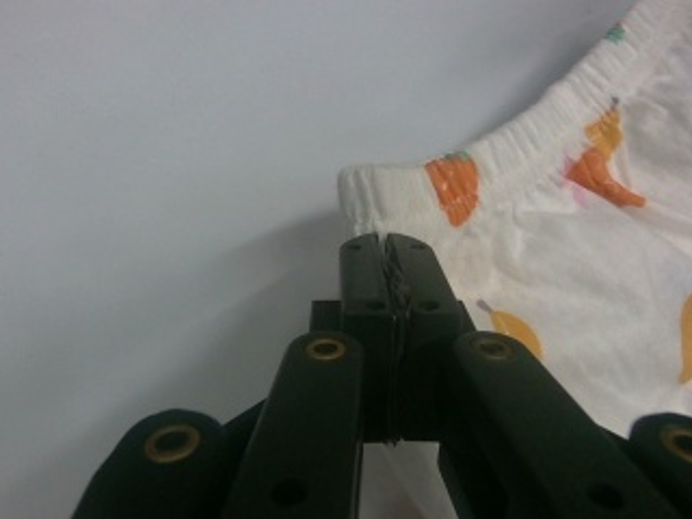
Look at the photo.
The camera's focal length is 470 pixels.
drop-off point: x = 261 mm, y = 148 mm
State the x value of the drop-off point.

261 mm

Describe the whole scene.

A black gripper with its jaws together is at the corner of a white fabric garment with a gathered edge. The garment is printed with orange and yellow fruit or vegetable shapes. It lies on a plain, pale surface that is otherwise empty.

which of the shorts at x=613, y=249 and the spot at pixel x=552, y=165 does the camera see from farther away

the spot at pixel x=552, y=165

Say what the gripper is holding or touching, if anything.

White fabric with a printed pattern

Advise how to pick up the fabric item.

Pinch the gathered edge gently

